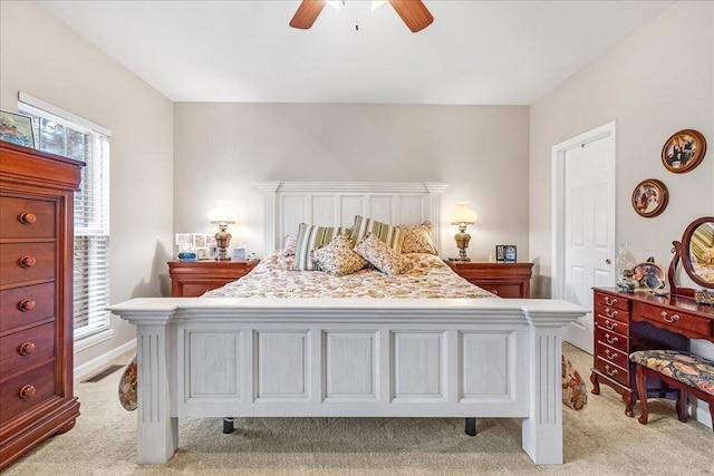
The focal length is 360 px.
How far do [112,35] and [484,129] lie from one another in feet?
12.2

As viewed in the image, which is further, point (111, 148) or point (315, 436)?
point (111, 148)

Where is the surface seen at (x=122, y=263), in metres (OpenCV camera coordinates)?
(-2.18, 0.24, 3.37)

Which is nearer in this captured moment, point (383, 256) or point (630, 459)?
point (630, 459)

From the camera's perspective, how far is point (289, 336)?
1664 mm

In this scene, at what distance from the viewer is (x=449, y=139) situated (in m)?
4.27

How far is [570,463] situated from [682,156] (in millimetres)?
2012

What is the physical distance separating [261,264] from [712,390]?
320 cm

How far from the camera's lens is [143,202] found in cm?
368

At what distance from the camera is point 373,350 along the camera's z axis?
5.46 feet

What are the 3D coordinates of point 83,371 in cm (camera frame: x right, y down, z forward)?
(-215, 105, 285)

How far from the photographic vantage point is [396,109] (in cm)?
424

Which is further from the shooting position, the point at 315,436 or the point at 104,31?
the point at 104,31

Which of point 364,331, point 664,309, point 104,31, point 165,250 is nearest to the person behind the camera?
point 364,331

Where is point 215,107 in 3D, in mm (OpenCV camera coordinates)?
(-1637, -1514, 4203)

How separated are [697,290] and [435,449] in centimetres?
185

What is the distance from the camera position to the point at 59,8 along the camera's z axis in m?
2.49

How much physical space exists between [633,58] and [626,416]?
254cm

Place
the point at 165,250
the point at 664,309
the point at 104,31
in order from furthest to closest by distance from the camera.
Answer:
the point at 165,250 → the point at 104,31 → the point at 664,309

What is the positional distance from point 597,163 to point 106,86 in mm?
4386

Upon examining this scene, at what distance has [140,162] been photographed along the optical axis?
362cm

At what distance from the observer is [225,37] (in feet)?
9.16

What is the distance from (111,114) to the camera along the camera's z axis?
10.5 feet
